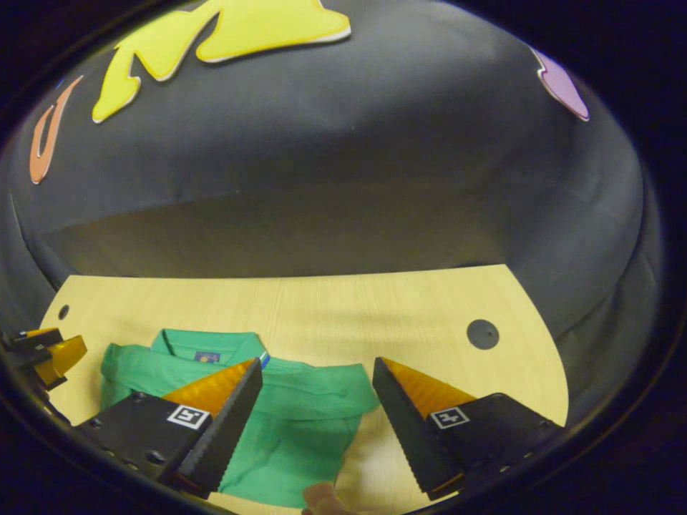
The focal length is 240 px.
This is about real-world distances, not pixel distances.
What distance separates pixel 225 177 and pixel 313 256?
16.6cm

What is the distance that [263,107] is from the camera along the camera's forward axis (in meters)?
0.147

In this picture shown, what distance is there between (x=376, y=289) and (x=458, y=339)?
147 mm

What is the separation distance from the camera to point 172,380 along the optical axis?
0.175m

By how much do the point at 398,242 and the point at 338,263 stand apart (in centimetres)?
9.4

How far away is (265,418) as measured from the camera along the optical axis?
0.169 m

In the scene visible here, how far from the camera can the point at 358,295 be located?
12.75 inches

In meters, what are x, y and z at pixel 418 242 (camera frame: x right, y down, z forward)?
(0.105, -0.024, 0.304)

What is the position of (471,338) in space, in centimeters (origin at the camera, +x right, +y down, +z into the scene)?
(17.8, 12.1, 25.8)

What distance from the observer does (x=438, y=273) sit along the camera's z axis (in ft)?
1.188

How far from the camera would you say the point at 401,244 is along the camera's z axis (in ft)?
1.001

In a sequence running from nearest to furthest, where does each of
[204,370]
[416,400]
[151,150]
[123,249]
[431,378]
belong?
[416,400]
[431,378]
[151,150]
[204,370]
[123,249]

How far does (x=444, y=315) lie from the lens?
0.292 meters

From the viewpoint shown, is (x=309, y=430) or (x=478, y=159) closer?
(x=309, y=430)

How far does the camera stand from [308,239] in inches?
11.14

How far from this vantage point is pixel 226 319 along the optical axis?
10.89 inches

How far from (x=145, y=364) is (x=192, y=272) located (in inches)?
7.59

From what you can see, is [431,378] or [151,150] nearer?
[431,378]

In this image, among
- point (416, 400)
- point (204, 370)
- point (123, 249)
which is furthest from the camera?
point (123, 249)

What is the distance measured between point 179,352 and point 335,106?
1.177 ft

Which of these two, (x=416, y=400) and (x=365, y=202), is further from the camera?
(x=365, y=202)

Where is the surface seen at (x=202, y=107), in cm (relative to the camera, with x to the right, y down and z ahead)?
(-12.1, -15.7, 13.3)

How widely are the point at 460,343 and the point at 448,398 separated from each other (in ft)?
0.674
